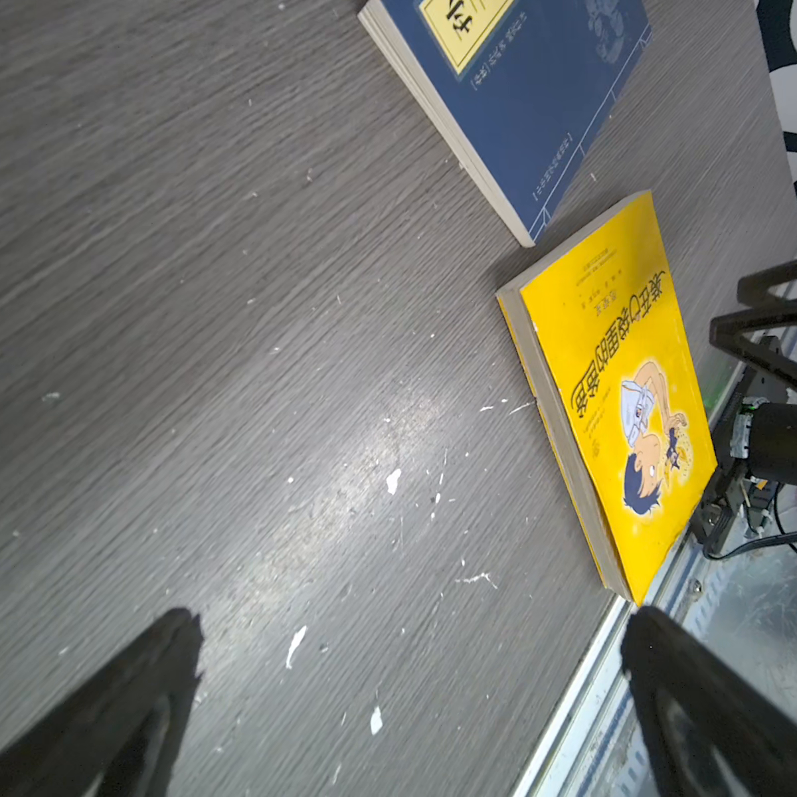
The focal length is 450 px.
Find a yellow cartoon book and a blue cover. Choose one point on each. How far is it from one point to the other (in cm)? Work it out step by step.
Yellow cartoon book: at (589, 305), depth ≈ 25.7 cm
Blue cover: at (536, 89), depth ≈ 23.6 cm
Difference across the image ≈ 11.0 cm
Depth difference = 25.7 - 23.6 = 2.1 cm
Total distance = sqrt(difference across the image^2 + depth difference^2) = sqrt(11.0^2 + 2.1^2) = 11.2 cm
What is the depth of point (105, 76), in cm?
14.4
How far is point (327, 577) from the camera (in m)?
0.194
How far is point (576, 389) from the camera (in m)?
0.251
